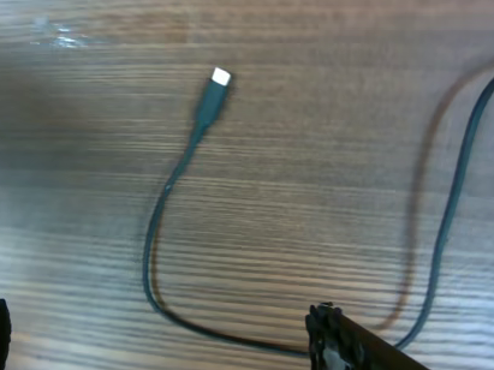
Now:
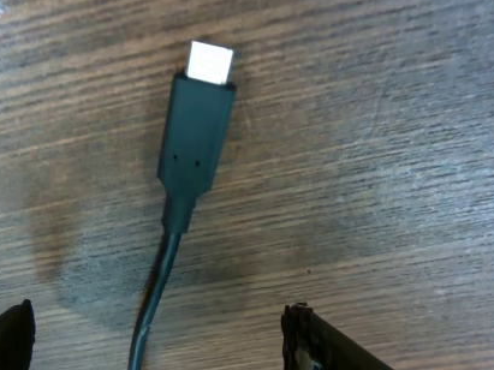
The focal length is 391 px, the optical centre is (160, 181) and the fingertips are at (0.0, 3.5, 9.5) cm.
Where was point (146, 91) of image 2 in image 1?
[196, 83]
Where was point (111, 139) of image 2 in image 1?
[179, 98]
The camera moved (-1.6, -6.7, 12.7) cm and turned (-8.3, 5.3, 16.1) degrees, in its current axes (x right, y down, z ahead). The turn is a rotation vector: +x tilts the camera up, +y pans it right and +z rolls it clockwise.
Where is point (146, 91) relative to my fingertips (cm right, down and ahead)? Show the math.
In image 1: (196, 83)
Lens distortion: small
With the camera's turn undone = (196, 83) rotated by (8.3, -5.3, -16.1) degrees = (123, 20)
Parallax in y = 20 - 91 = -71 px
Pixels from centre = 20 - 181 = -161 px
Depth = (focal length * move down - pixels from centre * move ahead) / parallax = (391 * (-6.7) - (-161) * 12.7) / (-71) = (-2619.7 - (-2044.7)) / (-71) = -575 / (-71) = 8.1 cm
Right of the camera = (x - centre x) * depth / focal length = (146 - 160) * 8.1 / 391 = -0.3 cm
Down from the camera = (y - centre y) * depth / focal length = (91 - 181) * 8.1 / 391 = -1.9 cm
Offset = (right, down, depth) - fingertips = (-0.3, -1.9, 8.1) - (0.0, 3.5, 9.5) = (-0.3, -5.4, -1.4) cm
Between the fingers? no
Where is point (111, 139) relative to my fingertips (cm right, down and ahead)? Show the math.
In image 1: (179, 98)
Lens distortion: small
With the camera's turn undone = (179, 98) rotated by (8.3, -5.3, -16.1) degrees = (110, 40)
Parallax in y = 40 - 139 = -99 px
Pixels from centre = 40 - 181 = -141 px
Depth = (focal length * move down - pixels from centre * move ahead) / parallax = (391 * (-6.7) - (-141) * 12.7) / (-99) = (-2619.7 - (-1790.7)) / (-99) = -829 / (-99) = 8.4 cm
Right of the camera = (x - centre x) * depth / focal length = (111 - 160) * 8.4 / 391 = -1.1 cm
Down from the camera = (y - centre y) * depth / focal length = (139 - 181) * 8.4 / 391 = -0.9 cm
Offset = (right, down, depth) - fingertips = (-1.1, -0.9, 8.4) - (0.0, 3.5, 9.5) = (-1.1, -4.4, -1.1) cm
Between the fingers? no
